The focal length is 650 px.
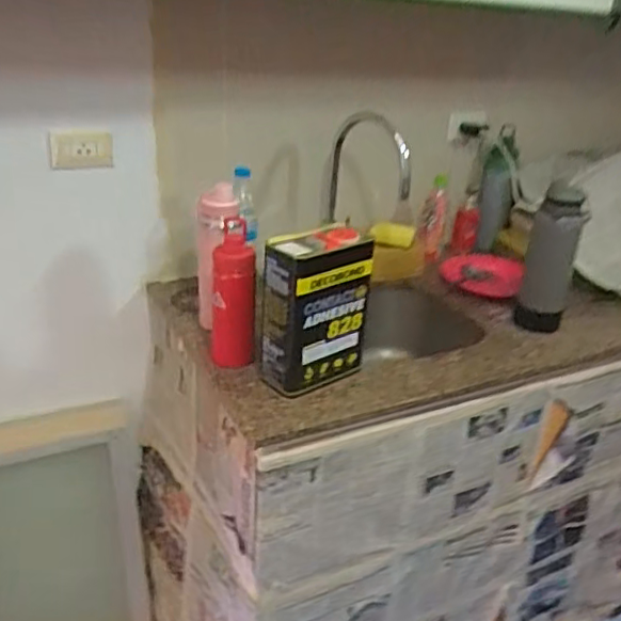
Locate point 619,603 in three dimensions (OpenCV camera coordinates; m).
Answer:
(0.883, 0.837, 1.864)

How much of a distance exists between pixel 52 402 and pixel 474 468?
91.4cm

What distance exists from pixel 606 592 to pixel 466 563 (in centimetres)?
65.7

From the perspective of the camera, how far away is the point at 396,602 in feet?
4.42

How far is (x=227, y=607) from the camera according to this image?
4.183 feet

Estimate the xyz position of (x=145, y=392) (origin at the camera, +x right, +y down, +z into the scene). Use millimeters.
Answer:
(-383, 190, 1517)

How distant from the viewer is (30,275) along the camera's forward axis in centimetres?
129.2

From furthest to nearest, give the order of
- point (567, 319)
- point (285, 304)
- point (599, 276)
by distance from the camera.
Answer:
point (599, 276) > point (567, 319) > point (285, 304)

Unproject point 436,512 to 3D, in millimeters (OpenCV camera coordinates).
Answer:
(249, 399, 1286)

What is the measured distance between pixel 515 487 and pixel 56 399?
102.1 cm

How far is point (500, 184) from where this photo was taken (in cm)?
173.5

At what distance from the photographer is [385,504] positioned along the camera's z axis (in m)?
1.18

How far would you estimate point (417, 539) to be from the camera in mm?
1294

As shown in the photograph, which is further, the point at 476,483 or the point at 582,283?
the point at 582,283

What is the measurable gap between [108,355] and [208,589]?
55.1cm

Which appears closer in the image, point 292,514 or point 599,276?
point 292,514

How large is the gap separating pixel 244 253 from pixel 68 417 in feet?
2.17

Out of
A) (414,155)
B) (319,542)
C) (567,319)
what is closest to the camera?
(319,542)

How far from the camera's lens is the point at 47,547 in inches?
67.38

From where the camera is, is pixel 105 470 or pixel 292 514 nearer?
pixel 292 514

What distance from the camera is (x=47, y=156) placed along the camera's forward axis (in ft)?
3.86

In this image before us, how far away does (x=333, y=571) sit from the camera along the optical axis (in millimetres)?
1218

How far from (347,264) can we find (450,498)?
0.57m
